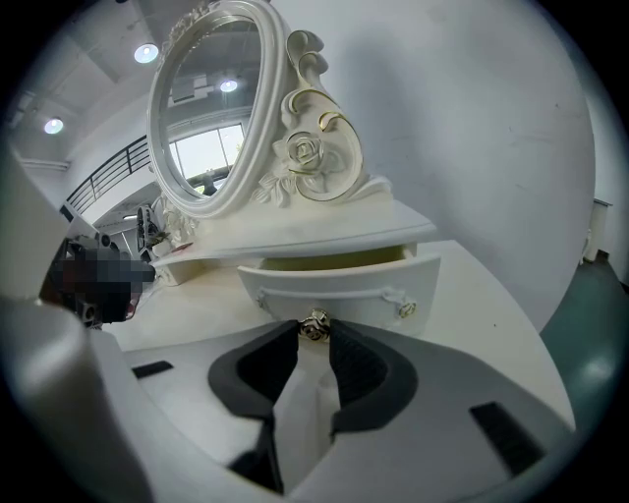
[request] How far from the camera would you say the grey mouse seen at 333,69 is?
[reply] I can't spot any grey mouse.
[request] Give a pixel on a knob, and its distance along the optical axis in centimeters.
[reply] 314,325, 10.2 centimetres
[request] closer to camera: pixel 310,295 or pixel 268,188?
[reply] Pixel 310,295, by the look of it.
